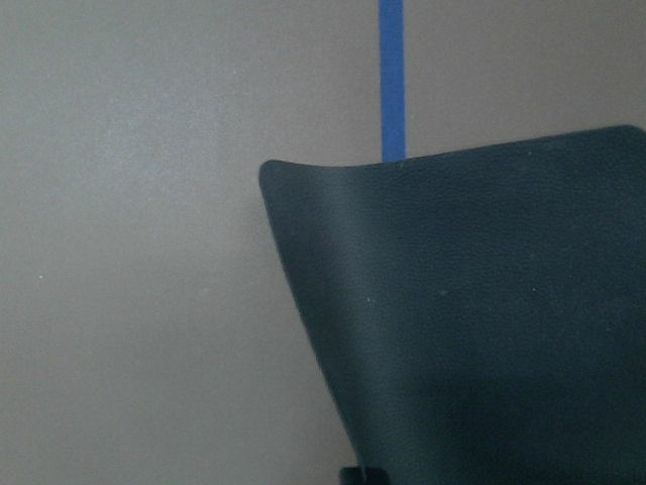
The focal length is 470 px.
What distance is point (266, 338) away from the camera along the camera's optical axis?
8.39 inches

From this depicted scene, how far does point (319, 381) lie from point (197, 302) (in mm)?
68

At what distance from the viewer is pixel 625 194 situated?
0.589 ft

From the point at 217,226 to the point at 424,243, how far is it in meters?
0.09

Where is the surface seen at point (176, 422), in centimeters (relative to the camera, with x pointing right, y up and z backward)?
(-7.0, -8.7, -22.6)

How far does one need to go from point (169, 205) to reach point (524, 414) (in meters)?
0.18

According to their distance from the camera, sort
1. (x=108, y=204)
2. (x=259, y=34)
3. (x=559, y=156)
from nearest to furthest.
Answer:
(x=559, y=156), (x=259, y=34), (x=108, y=204)

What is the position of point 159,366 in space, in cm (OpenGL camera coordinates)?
(-7.8, -6.0, -22.7)

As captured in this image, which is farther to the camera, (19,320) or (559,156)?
(19,320)

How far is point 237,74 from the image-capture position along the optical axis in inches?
8.31

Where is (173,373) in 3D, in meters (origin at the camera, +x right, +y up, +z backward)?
(-0.072, -0.063, -0.225)

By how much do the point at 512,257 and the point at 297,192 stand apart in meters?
0.09

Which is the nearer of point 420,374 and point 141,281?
point 420,374

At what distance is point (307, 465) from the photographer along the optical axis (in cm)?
21.2

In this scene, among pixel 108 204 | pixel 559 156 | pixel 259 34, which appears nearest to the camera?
pixel 559 156

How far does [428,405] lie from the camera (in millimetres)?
195

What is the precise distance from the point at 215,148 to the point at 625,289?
181 millimetres

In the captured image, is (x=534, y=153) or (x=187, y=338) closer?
(x=534, y=153)

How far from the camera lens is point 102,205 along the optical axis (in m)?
0.23

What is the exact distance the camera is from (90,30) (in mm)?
228

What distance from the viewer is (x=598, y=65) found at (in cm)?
17.7

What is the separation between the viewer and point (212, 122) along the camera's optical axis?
215 millimetres

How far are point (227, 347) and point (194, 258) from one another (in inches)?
1.75
